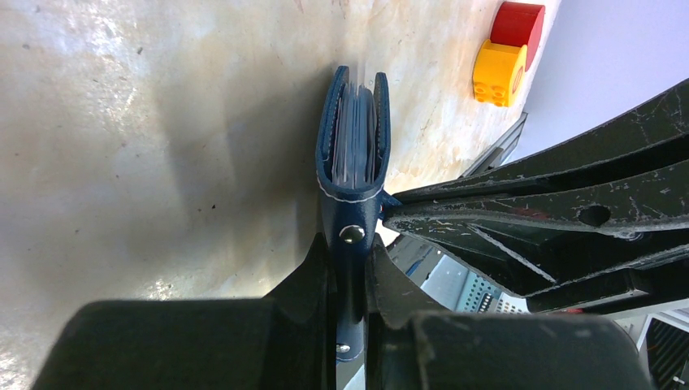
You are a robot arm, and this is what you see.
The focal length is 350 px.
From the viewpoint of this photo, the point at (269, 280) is 15.6 cm away.
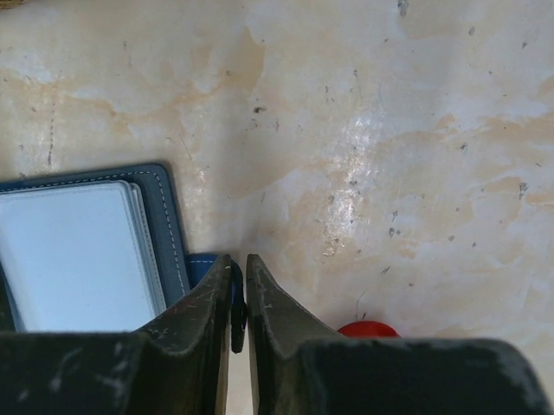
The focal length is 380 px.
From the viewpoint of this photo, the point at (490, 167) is 15.0 cm away.
